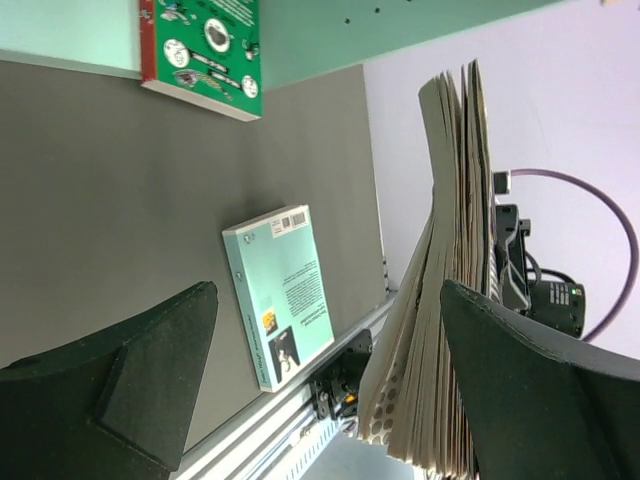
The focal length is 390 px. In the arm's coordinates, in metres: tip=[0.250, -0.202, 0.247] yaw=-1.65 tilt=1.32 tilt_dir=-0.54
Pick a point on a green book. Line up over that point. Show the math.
Green book: at (198, 44)
Where the gripper would land: (40, 298)
Offset right in the image ~ 0.076 m
Offset up in the image ~ 0.225 m
Image right, in the arm's axes = (cos(yaw), sin(yaw)) = (cos(-1.65), sin(-1.65)) = (-0.079, -0.997)
Image up, in the arm's axes = (-sin(yaw), cos(yaw)) = (0.997, -0.079)
Move = offset right * image right + offset up * image up = 0.076 * (-0.079, -0.997) + 0.225 * (0.997, -0.079) = (0.218, -0.094) m
Target = tip + move = (0.250, -0.202) + (0.218, -0.094) = (0.468, -0.296) m
Length of the move = sqrt(0.218**2 + (-0.094)**2) = 0.237 m
Already lined up (within 0.02 m)? 0.237 >= 0.02, so no
